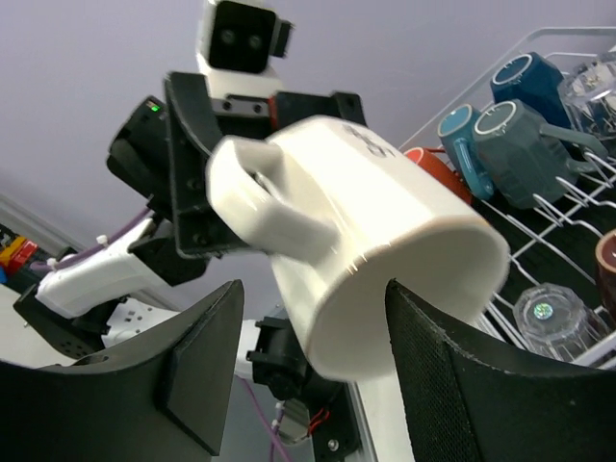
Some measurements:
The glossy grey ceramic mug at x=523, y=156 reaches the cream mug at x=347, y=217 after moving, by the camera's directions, 8.2 inches to the left, 3.1 inches down and 10.9 inches back.
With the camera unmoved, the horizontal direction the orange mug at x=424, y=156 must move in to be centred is left.
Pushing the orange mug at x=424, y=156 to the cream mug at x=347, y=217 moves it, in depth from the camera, closer
